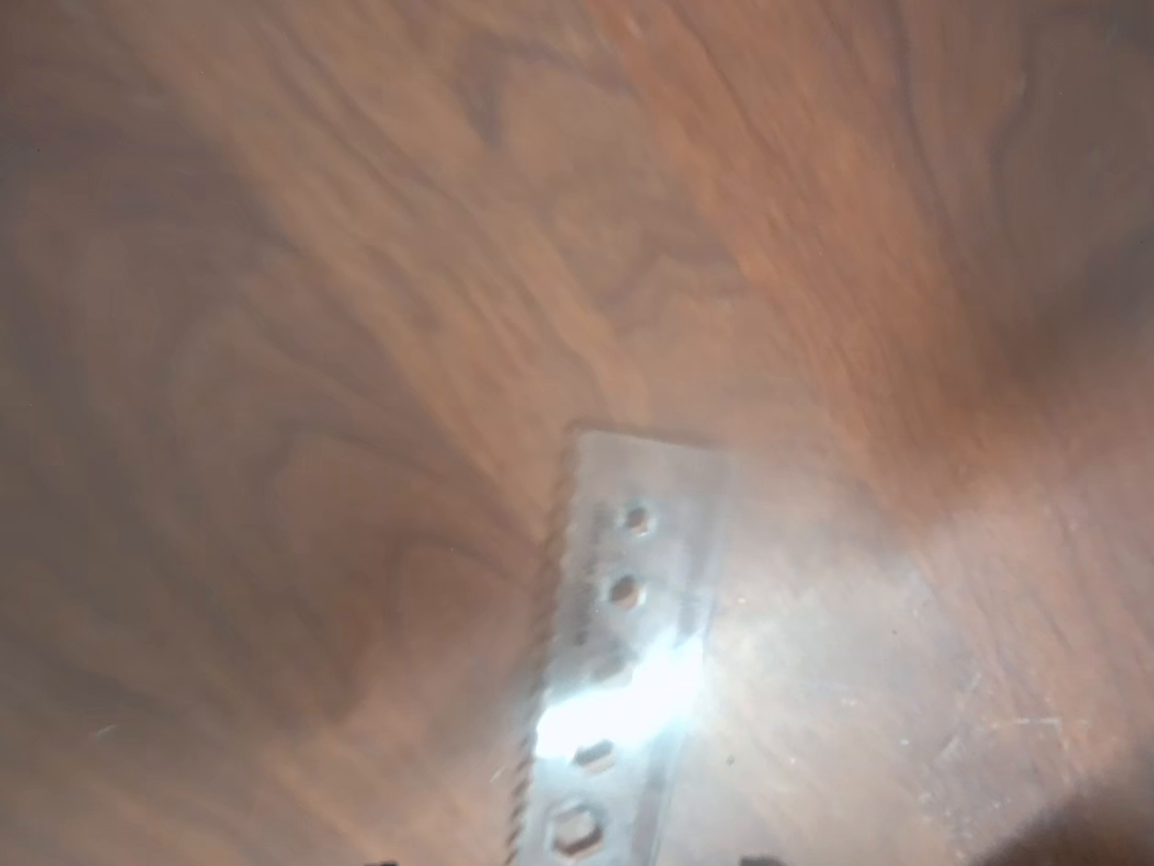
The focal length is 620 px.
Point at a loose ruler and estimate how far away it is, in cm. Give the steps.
Position in the image: (605, 731)
Edges: (525, 745), (677, 769)
Size in pixels = √((677 - 525)² + (769 - 745)²) = 154 px
Physical size ≈ 3.5 cm
Distance from the camera = focal length · physical size / size in pixels = 620 · 3.5 / 154 = 14.1 cm
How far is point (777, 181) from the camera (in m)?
0.11
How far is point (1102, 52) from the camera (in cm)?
11.6
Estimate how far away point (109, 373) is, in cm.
10.5
